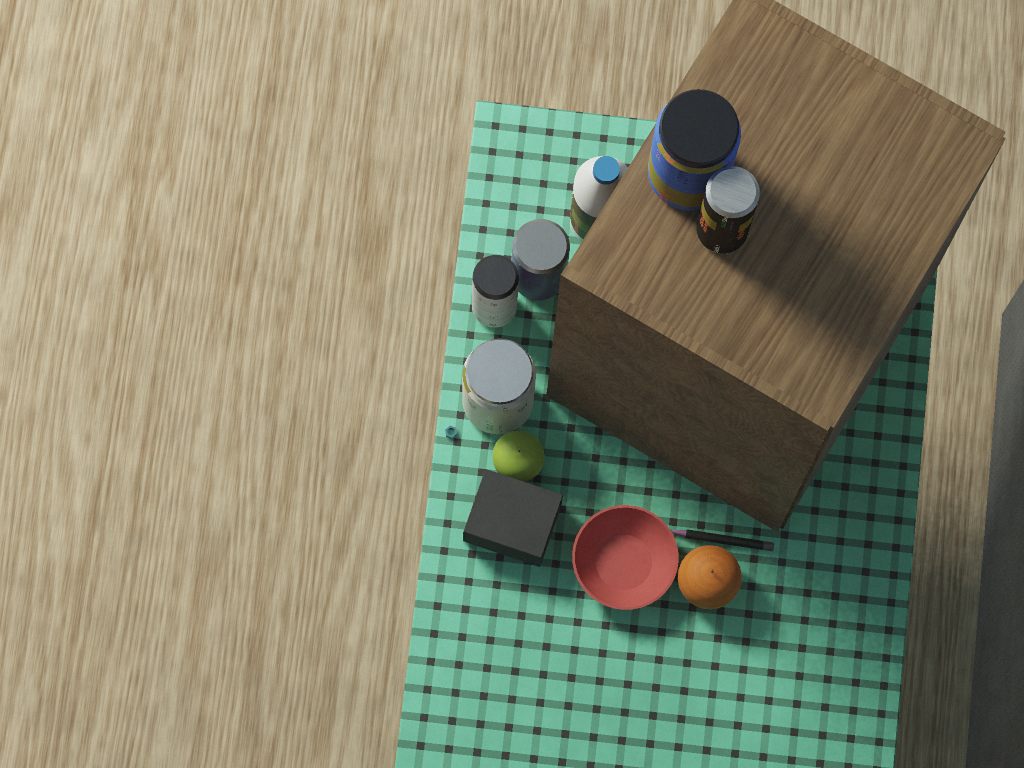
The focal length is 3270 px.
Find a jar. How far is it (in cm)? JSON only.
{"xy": [692, 146], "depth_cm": 319.8}
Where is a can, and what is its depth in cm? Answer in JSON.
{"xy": [540, 258], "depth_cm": 374.0}
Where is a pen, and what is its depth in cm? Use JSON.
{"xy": [725, 539], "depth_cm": 378.0}
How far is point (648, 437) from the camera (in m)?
3.730
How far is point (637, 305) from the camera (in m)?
3.314
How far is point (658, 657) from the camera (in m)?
3.756
